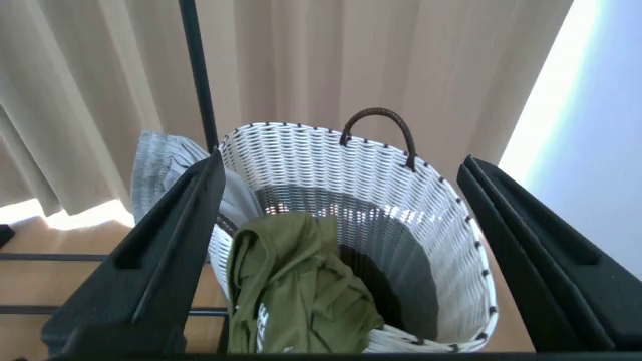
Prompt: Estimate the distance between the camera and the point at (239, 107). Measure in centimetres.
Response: 85

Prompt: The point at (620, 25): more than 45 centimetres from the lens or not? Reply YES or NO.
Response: YES.

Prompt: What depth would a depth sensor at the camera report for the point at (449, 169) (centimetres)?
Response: 104

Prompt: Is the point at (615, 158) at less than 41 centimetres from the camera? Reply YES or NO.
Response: NO.

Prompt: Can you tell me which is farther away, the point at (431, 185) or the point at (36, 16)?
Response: point at (36, 16)

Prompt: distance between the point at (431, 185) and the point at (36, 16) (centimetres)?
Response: 87

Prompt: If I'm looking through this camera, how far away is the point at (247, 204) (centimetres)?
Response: 49

